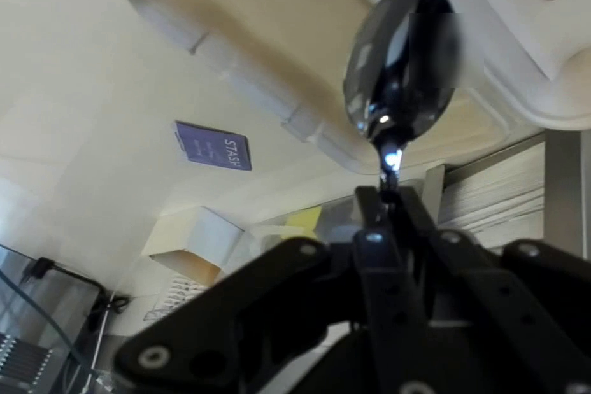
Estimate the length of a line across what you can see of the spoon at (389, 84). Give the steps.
Real span ≈ 3.8 cm
Opposite edges: (346, 71), (448, 102)
Apparent span = √((448 - 346)² + (102 - 71)²) = 107 px
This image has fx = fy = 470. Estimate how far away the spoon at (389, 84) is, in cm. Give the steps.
Distance = focal length × real span / apparent span = 470 × 3.8 / 107 = 16.7 cm
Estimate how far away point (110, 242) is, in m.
0.928
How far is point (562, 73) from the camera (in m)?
0.263
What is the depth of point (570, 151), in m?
0.291
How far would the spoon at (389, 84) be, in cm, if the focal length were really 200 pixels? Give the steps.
Distance = focal length × real span / apparent span = 200 × 3.8 / 107 = 7.1 cm
